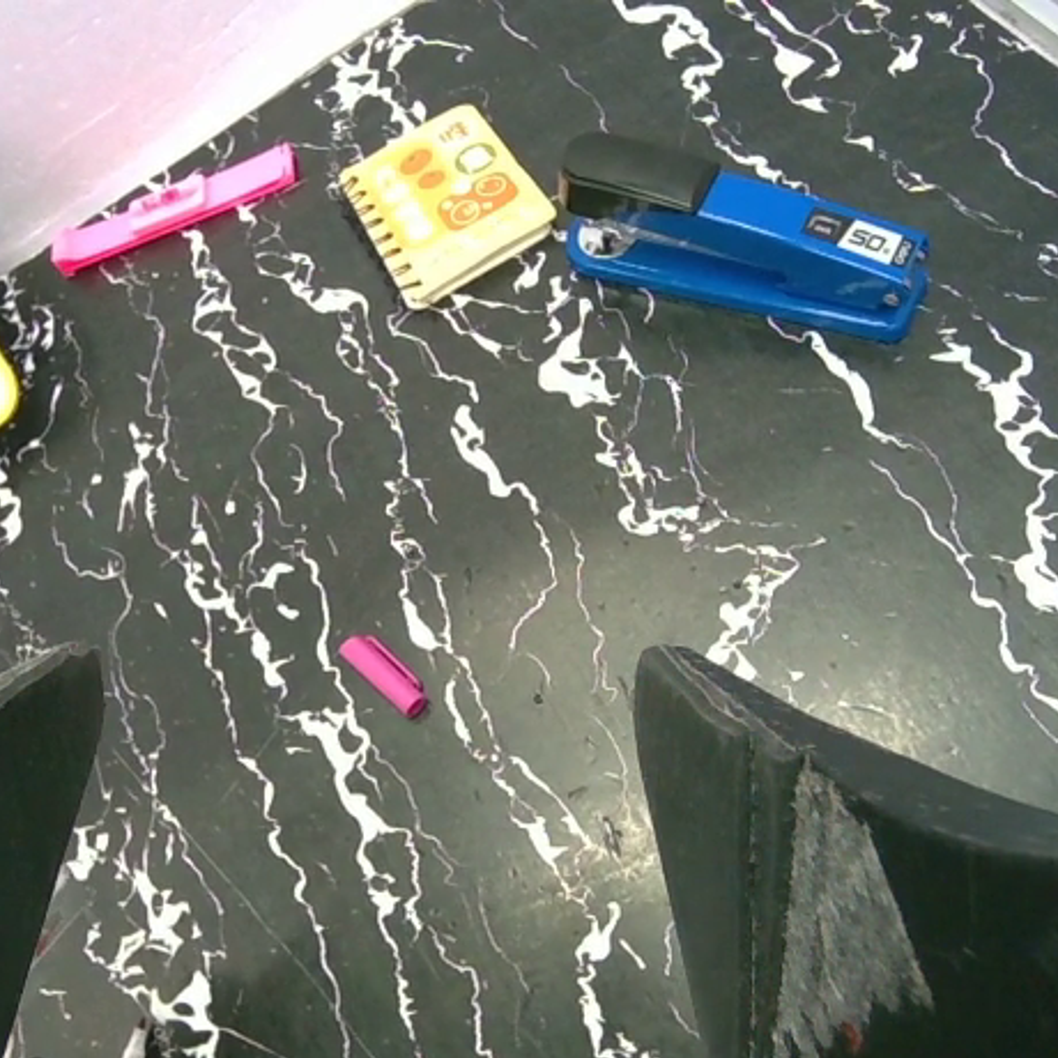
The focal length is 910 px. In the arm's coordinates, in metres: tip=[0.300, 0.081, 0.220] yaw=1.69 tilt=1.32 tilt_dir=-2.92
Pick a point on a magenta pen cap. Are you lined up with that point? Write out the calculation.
Magenta pen cap: at (385, 677)
Going straight down, the gripper lands at: (608, 823)
Offset right in the image: about -0.081 m
Offset up in the image: about 0.061 m
Image right, in the arm's axes = (cos(yaw), sin(yaw)) = (cos(1.69), sin(1.69)) = (-0.119, 0.993)
Image up, in the arm's axes = (-sin(yaw), cos(yaw)) = (-0.993, -0.119)
Move = offset right * image right + offset up * image up = -0.081 * (-0.119, 0.993) + 0.061 * (-0.993, -0.119) = (-0.051, -0.088) m
New position = tip + move = (0.300, 0.081) + (-0.051, -0.088) = (0.249, -0.007) m
Distance to move = sqrt((-0.051)^2 + (-0.088)^2) = 0.102 m
Lined up (within 0.02 m)? 0.102 >= 0.02, so no
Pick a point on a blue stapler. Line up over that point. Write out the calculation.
Blue stapler: at (748, 231)
Going straight down, the gripper lands at: (608, 823)
Offset right in the image: about 0.084 m
Offset up in the image: about 0.208 m
Image right, in the arm's axes = (cos(yaw), sin(yaw)) = (cos(1.69), sin(1.69)) = (-0.119, 0.993)
Image up, in the arm's axes = (-sin(yaw), cos(yaw)) = (-0.993, -0.119)
Move = offset right * image right + offset up * image up = 0.084 * (-0.119, 0.993) + 0.208 * (-0.993, -0.119) = (-0.217, 0.059) m
New position = tip + move = (0.300, 0.081) + (-0.217, 0.059) = (0.083, 0.140) m
Distance to move = sqrt((-0.217)^2 + 0.059^2) = 0.225 m
Already lined up (within 0.02 m)? 0.225 >= 0.02, so no
